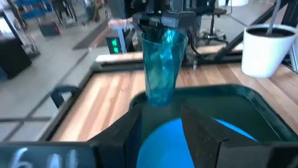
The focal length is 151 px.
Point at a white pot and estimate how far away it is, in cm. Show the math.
Pixel: (268, 48)
Endpoints: (267, 77), (271, 26)
Size in the image = sqrt((271 - 267)^2 + (77 - 26)^2) = 51 px
Actual size ≈ 15.7 cm
Depth = focal length * actual size / size in the image = 151 * 15.7 / 51 = 46.5 cm
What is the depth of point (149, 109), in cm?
43.4
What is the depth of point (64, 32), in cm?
461.4
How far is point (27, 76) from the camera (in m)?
2.596
